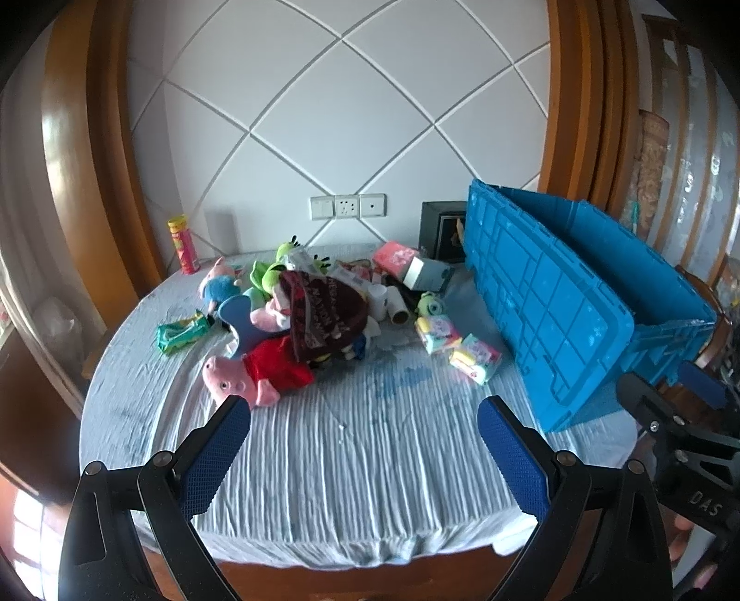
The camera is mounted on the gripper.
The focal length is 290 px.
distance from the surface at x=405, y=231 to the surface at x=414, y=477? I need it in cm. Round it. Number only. 83
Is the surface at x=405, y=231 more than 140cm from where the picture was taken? no
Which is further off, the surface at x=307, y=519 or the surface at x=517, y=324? surface at x=517, y=324
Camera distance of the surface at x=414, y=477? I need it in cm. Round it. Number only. 39
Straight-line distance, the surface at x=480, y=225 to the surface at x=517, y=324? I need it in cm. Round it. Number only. 26
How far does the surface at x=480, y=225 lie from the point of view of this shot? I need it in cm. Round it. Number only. 60
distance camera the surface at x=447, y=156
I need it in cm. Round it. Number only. 83
